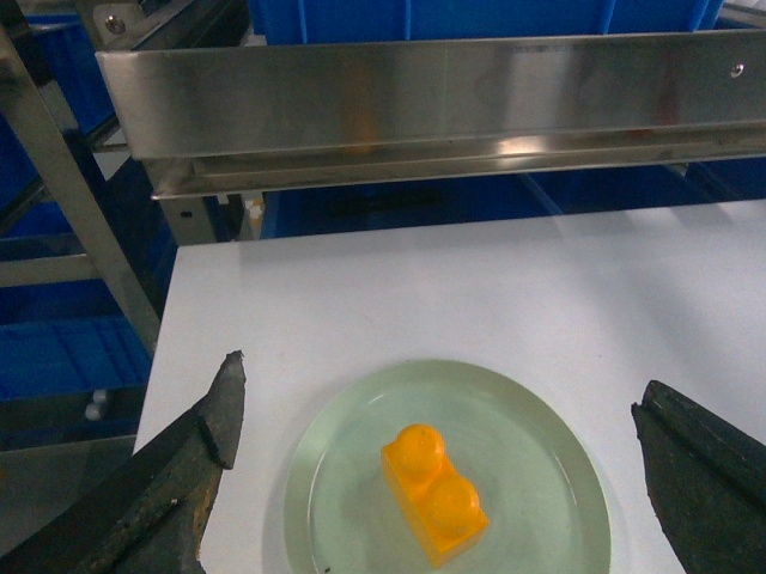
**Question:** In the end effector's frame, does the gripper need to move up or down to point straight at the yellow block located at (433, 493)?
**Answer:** down

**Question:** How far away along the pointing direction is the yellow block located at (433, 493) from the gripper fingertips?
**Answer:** ~0.079 m

